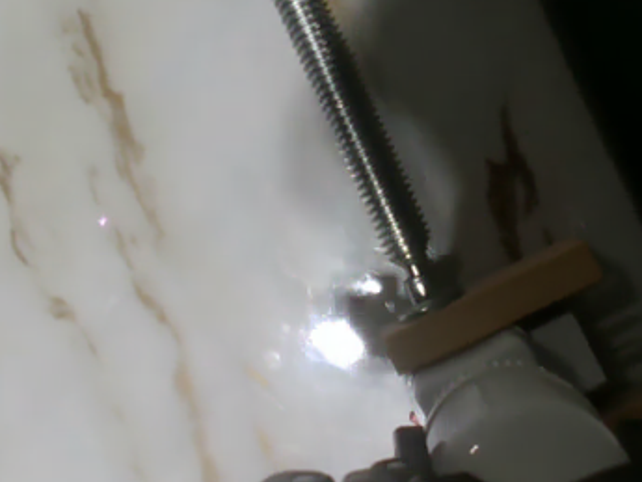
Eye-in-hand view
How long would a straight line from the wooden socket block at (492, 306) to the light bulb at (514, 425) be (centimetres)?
6.7
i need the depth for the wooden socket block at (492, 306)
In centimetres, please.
25.2
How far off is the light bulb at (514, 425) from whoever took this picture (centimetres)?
19.0
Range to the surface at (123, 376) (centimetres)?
31.8
